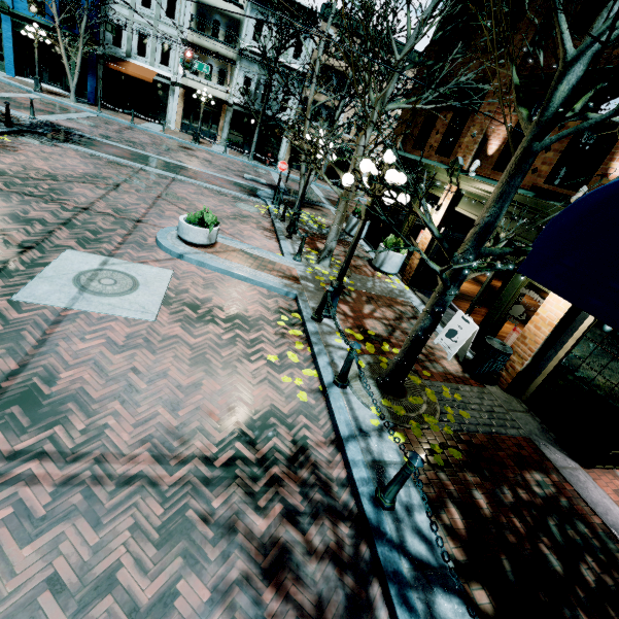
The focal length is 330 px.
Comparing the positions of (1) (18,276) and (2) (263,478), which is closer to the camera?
(2) (263,478)

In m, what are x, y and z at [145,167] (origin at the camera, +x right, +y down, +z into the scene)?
(-7.17, -6.24, 14.35)

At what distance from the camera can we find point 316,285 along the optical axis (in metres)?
9.02

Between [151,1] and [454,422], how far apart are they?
106ft

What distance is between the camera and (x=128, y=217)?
30.1 feet

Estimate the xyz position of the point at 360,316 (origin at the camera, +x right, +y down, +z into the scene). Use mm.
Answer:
(1303, 175, 8327)

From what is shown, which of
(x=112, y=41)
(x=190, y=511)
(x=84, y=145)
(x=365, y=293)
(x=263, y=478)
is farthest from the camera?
(x=112, y=41)

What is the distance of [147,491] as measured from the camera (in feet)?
11.3

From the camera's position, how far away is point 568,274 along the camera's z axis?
304 centimetres

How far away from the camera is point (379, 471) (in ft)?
14.6

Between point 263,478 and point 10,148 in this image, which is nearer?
point 263,478

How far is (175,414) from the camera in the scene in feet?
14.2

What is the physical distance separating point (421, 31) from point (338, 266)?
621 cm

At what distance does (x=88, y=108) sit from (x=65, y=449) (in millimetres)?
26673

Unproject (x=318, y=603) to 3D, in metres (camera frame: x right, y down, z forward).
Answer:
(0.09, 2.73, 3.13)

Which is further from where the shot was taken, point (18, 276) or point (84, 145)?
point (84, 145)

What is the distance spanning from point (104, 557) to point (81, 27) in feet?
96.3

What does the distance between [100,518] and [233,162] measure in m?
24.0

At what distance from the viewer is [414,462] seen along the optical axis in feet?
12.1

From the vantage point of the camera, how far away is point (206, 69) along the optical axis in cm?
1997

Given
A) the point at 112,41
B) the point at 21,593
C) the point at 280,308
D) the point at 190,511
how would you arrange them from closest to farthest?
the point at 21,593 < the point at 190,511 < the point at 280,308 < the point at 112,41

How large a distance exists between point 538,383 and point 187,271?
26.5 ft

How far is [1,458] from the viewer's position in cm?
328
